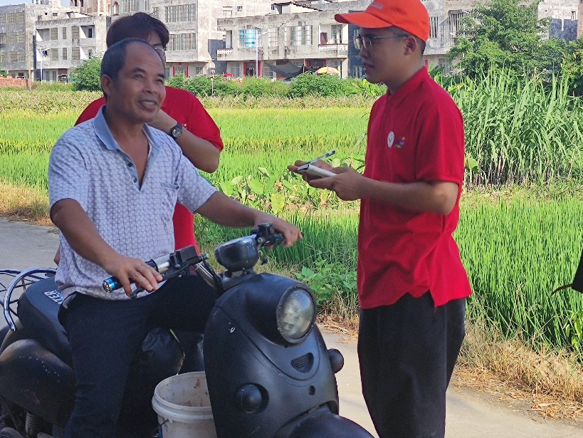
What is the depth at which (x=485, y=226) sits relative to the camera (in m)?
7.73

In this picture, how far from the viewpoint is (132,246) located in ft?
9.77

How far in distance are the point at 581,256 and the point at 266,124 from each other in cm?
2185

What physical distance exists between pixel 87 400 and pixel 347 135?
17720mm

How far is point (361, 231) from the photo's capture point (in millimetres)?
3263

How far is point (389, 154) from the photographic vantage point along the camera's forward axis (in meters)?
3.16

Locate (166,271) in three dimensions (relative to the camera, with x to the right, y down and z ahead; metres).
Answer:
(-0.35, 0.15, 2.59)

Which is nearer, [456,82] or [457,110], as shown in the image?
[457,110]

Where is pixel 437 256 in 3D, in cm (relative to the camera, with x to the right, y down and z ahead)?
(48, 12, 309)

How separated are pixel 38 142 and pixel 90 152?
659 inches

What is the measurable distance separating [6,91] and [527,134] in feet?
118

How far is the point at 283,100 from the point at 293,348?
143ft

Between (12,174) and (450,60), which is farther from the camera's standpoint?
(450,60)

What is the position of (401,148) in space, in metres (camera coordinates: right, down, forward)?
(0.36, -0.23, 3.10)

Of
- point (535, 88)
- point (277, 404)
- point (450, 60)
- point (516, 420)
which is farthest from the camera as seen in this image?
point (450, 60)

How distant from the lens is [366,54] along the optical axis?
10.4ft

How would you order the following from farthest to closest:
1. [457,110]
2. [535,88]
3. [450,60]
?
[450,60]
[535,88]
[457,110]

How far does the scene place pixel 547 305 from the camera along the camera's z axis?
17.6ft

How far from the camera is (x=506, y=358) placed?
194 inches

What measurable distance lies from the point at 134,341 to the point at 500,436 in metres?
2.04

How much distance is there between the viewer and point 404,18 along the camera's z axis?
311 cm

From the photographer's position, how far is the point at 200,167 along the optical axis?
3893 mm

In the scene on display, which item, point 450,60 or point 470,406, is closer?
point 470,406
